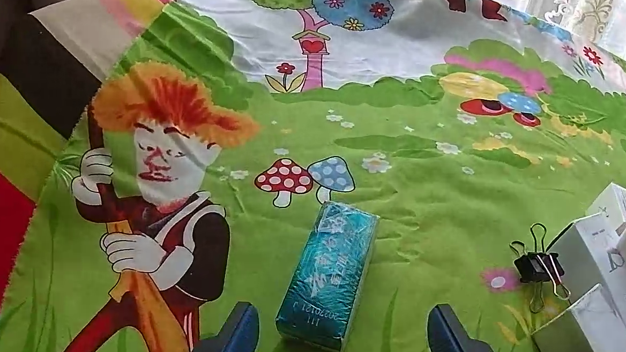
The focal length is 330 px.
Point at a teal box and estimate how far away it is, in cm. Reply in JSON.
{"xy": [329, 279], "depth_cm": 14.6}
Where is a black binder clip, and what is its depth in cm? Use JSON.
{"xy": [538, 266], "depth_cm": 16.6}
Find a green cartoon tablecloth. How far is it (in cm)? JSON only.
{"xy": [455, 183], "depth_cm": 22.3}
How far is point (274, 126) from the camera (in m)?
0.245
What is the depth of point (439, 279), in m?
0.180
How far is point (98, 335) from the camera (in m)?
0.128
